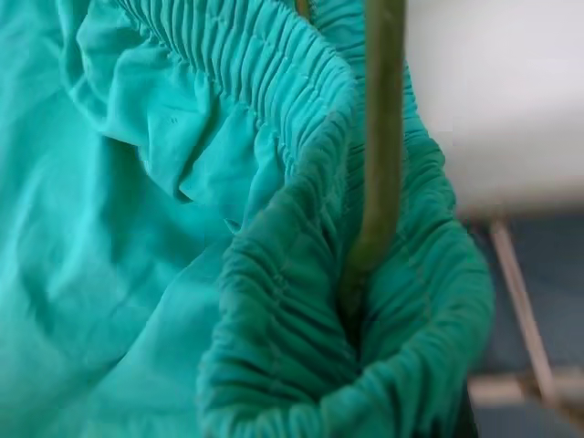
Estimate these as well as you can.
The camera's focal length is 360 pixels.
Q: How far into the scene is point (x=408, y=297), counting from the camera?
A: 7.3 cm
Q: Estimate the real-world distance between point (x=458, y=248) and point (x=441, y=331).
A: 1.8 cm
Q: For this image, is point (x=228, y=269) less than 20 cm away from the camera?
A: yes
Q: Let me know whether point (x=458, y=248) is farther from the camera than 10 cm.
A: no
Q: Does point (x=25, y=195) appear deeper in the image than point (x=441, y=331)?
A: yes
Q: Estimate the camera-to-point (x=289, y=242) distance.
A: 7.0 cm
